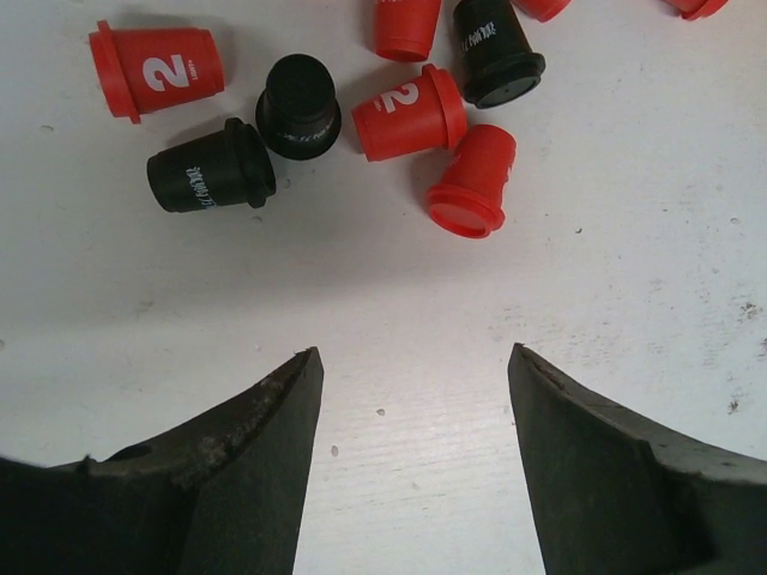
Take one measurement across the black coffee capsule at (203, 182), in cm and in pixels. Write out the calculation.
Real size: about 4.8 cm
Edges: (159, 204), (267, 151)
Apparent size = sqrt((267 - 159)^2 + (204 - 151)^2) = 120 px
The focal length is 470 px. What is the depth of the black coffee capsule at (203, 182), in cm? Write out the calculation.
Distance = focal length * real size / apparent size = 470 * 4.8 / 120 = 18.8 cm
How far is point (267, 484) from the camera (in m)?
0.094
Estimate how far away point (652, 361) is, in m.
0.256
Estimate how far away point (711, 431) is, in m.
0.268
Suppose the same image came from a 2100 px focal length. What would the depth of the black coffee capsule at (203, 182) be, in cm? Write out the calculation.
Distance = focal length * real size / apparent size = 2100 * 4.8 / 120 = 84.0 cm
